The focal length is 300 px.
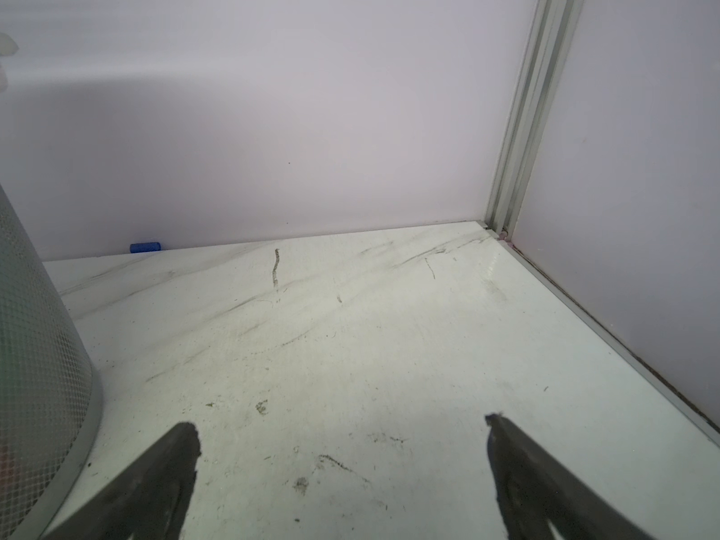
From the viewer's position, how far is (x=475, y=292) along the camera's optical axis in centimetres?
31.8

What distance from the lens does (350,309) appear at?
0.956ft

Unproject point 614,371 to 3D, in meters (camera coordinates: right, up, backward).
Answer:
(0.192, -0.072, -0.248)

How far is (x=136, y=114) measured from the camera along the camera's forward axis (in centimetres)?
31.3

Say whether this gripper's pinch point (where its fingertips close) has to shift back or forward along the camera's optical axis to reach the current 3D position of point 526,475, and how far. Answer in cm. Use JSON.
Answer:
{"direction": "back", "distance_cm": 1.8}

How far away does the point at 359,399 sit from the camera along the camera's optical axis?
22.0 centimetres

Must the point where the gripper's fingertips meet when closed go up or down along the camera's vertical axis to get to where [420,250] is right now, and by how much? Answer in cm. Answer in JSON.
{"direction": "up", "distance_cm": 7.1}

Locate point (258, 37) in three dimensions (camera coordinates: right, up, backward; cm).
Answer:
(-10.6, 22.7, -30.2)

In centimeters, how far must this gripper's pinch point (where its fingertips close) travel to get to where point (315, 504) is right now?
10.6

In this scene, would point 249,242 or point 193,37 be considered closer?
point 193,37

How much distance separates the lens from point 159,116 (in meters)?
0.319

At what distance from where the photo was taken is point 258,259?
13.93 inches

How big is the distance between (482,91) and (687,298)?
281mm

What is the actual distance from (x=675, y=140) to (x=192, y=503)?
16.89 inches

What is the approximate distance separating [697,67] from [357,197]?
0.319 m

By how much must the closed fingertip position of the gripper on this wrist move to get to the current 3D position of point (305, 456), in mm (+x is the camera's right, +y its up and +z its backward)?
(-26, -60, -93)

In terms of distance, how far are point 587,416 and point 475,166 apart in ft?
1.034

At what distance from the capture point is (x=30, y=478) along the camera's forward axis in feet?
0.470

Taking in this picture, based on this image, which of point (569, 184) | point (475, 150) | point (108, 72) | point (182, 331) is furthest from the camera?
point (475, 150)

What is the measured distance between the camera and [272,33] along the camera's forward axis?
303mm

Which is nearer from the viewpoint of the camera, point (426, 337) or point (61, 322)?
point (61, 322)

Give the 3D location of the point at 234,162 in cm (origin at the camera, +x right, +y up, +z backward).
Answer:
(-15.7, 12.5, -36.2)

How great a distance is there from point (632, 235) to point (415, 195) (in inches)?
9.21

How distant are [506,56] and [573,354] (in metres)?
0.319

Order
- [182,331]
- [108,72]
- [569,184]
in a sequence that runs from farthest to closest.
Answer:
[569,184] → [108,72] → [182,331]

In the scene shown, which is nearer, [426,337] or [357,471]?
[357,471]

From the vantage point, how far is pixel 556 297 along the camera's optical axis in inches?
12.34
